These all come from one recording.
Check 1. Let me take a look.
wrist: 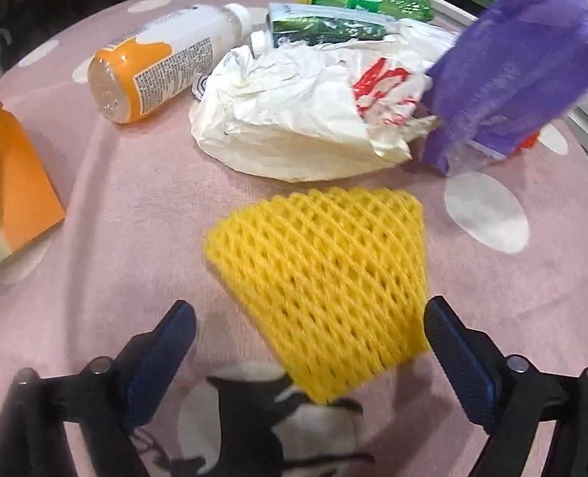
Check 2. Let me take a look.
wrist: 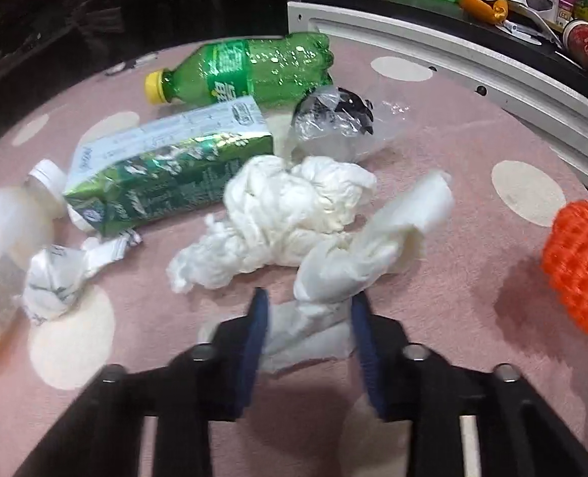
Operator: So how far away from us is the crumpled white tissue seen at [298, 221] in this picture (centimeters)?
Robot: 13.0 centimeters
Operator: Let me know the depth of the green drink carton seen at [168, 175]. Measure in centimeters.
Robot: 14.8 centimeters
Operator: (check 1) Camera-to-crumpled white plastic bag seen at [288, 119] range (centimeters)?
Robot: 12.2 centimeters
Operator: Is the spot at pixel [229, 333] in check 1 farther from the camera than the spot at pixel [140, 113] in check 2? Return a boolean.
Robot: false
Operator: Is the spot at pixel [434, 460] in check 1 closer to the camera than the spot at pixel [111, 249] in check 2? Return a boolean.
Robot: true
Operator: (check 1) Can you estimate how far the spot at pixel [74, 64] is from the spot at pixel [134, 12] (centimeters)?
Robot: 16.1 centimeters
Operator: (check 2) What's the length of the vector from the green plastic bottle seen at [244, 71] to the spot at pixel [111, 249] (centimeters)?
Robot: 15.6 centimeters
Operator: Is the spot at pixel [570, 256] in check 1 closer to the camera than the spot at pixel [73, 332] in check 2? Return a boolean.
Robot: false
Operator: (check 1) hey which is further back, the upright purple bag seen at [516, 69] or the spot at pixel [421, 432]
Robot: the spot at pixel [421, 432]
